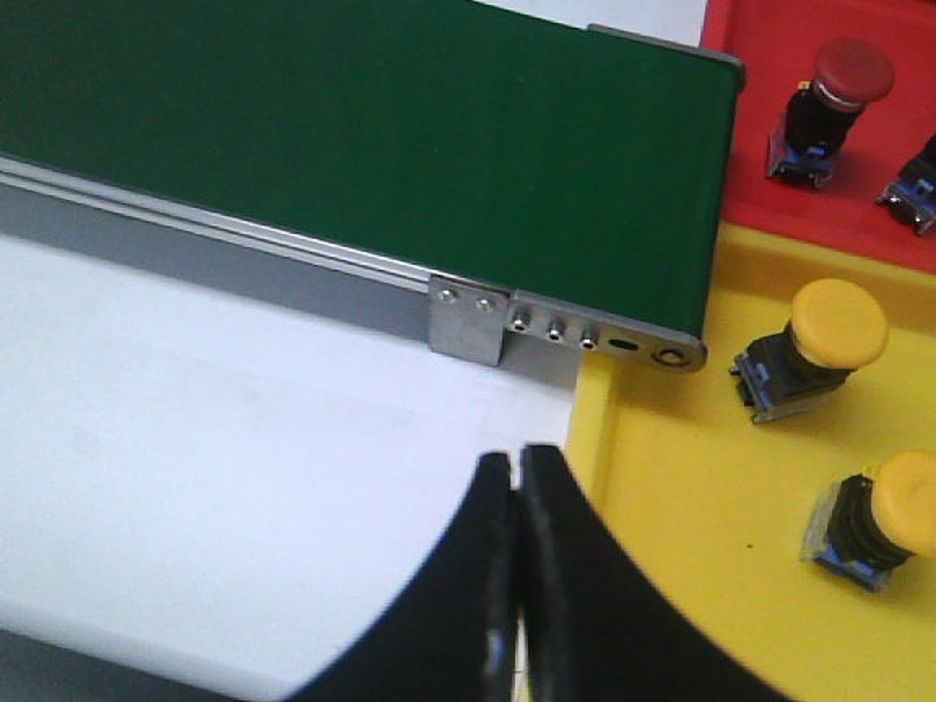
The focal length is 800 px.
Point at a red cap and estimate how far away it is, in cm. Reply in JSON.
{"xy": [853, 69], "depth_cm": 37.5}
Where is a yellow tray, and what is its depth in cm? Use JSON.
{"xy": [706, 491], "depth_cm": 35.0}
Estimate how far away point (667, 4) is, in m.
0.500
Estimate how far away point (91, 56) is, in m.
0.349
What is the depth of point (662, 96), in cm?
36.7
